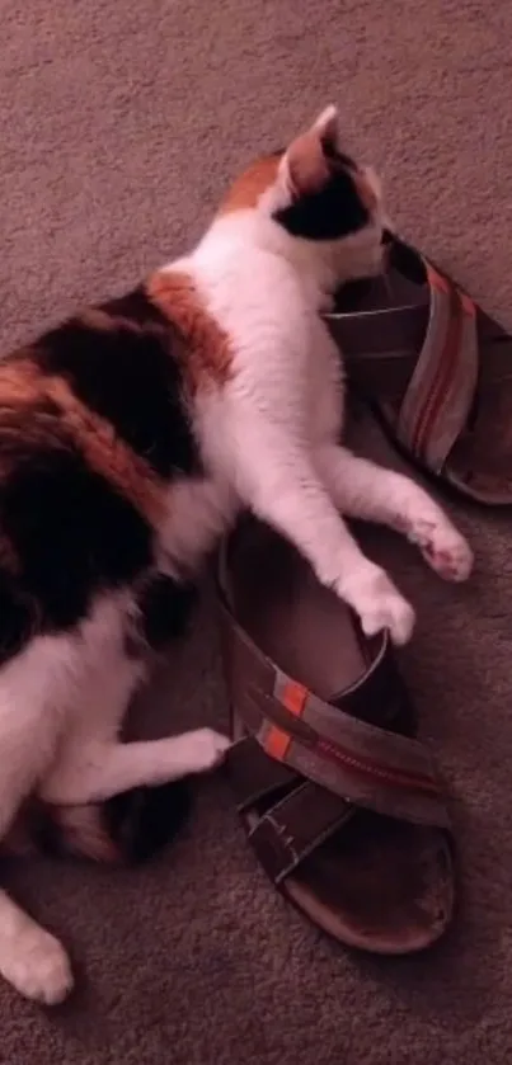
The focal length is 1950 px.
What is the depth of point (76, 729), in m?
1.178
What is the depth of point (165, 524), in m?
1.189
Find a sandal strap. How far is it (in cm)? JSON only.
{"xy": [334, 733], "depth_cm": 111.9}
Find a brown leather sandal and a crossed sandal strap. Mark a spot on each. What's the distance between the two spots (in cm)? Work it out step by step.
Brown leather sandal: at (329, 755), depth ≈ 112.0 cm
Crossed sandal strap: at (433, 361), depth ≈ 125.9 cm
Gap across the image ≈ 25.0 cm
Depth gap = 125.9 - 112.0 = 13.9 cm
Total distance = √(gap across the image² + depth gap²) = √(25.0² + 13.9²) = 28.6 cm
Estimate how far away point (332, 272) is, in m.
1.282
